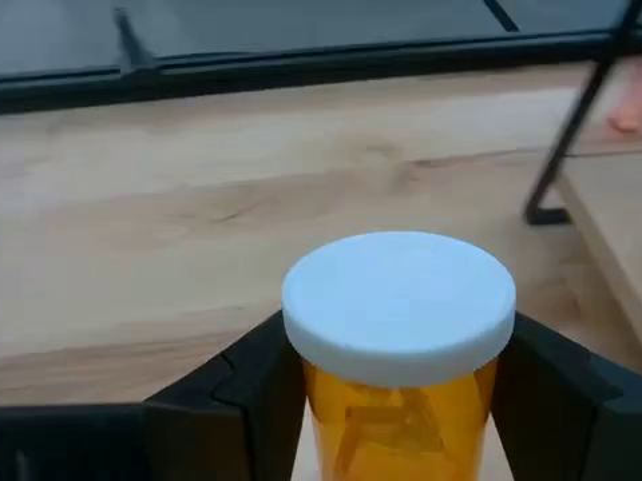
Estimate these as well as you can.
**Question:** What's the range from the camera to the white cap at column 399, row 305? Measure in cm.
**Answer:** Around 7.9 centimetres.

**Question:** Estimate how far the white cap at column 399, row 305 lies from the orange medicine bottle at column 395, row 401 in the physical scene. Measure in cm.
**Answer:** Somewhere around 1.7 centimetres.

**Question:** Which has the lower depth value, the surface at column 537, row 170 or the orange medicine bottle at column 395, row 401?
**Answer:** The nearer one is the orange medicine bottle at column 395, row 401.

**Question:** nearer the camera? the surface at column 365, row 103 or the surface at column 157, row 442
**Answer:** It looks like the surface at column 157, row 442 is nearer.

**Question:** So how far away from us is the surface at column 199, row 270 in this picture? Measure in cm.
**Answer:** The surface at column 199, row 270 sits about 23.3 centimetres away.

